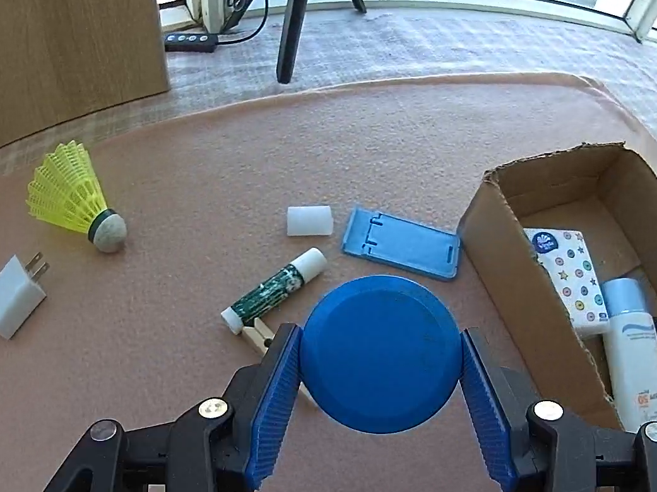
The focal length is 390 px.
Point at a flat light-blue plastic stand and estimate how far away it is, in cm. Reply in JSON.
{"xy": [401, 243], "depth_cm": 25.9}
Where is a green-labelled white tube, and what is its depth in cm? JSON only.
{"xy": [274, 290], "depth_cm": 21.3}
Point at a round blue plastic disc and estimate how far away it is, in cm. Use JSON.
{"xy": [378, 354], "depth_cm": 10.8}
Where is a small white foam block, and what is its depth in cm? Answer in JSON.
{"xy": [310, 220], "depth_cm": 25.0}
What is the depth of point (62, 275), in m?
0.201
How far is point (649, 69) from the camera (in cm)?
60.3
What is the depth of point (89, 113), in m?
0.286
